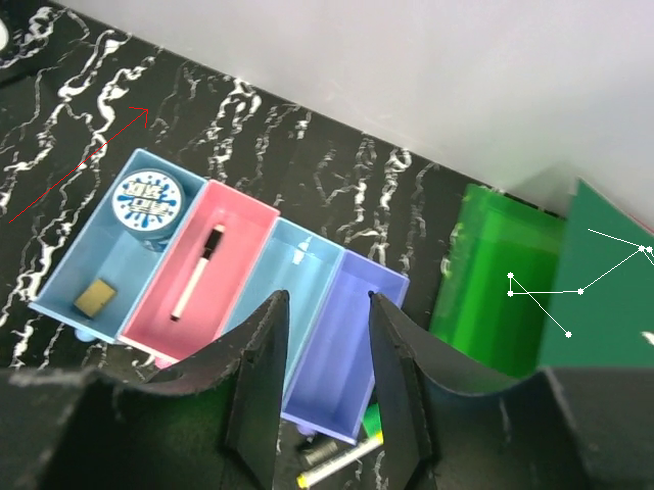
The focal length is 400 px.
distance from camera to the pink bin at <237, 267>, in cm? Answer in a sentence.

The camera's distance to the pink bin at <237, 267> comes out to 44.0 centimeters.

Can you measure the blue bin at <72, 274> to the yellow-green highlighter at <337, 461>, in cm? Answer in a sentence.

The straight-line distance between the blue bin at <72, 274> and the yellow-green highlighter at <337, 461> is 32.0 centimeters.

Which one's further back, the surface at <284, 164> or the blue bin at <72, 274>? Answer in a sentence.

Checking the surface at <284, 164> against the blue bin at <72, 274>, the farther from the camera turns out to be the surface at <284, 164>.

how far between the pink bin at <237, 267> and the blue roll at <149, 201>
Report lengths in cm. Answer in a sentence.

The estimated distance from the blue roll at <149, 201> to the pink bin at <237, 267> is 11.7 centimeters.

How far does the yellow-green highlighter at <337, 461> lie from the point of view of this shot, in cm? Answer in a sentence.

The depth at the yellow-green highlighter at <337, 461> is 41.6 centimeters.

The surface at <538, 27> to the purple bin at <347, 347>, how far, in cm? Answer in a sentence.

distance from the surface at <538, 27> to the purple bin at <347, 347> is roughly 35.0 centimeters

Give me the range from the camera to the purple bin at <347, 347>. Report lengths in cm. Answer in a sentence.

Measured from the camera, the purple bin at <347, 347> is 45.0 centimeters away.

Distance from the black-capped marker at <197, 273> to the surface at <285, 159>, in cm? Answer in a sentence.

The distance separating the surface at <285, 159> and the black-capped marker at <197, 273> is roughly 17.2 centimeters.

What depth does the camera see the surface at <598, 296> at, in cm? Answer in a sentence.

The camera is separated from the surface at <598, 296> by 40.6 centimeters.

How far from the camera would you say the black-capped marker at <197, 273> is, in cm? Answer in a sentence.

The range from the camera to the black-capped marker at <197, 273> is 42.6 centimeters.

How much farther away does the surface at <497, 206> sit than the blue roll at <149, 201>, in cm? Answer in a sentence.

The additional distance from the camera to the surface at <497, 206>, beyond the blue roll at <149, 201>, is 17.6 centimeters.

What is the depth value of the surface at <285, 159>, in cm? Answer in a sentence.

Relative to the camera, the surface at <285, 159> sits at a depth of 48.8 centimeters.

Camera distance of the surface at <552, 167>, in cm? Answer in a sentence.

As far as I can tell, the surface at <552, 167> is 47.8 centimeters from the camera.

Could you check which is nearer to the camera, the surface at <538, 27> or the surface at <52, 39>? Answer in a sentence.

In the depth comparison of the surface at <538, 27> and the surface at <52, 39>, the closer one is the surface at <538, 27>.

